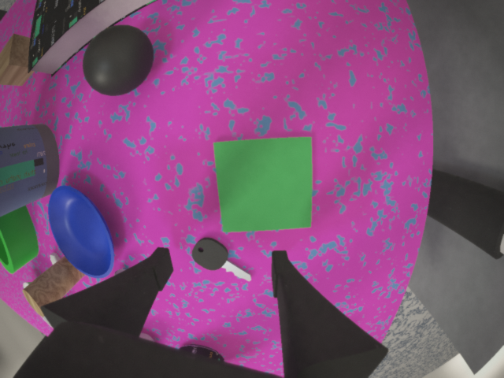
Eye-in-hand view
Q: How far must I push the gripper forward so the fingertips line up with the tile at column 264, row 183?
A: 0.6 inches.
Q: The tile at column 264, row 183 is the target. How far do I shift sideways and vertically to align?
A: Right by 1.1 inches, then up by 1.8 inches.
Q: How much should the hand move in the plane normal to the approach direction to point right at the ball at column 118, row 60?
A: Left by 1.7 inches, then up by 4.5 inches.
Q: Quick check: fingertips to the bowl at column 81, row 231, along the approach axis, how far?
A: 0.6 inches.
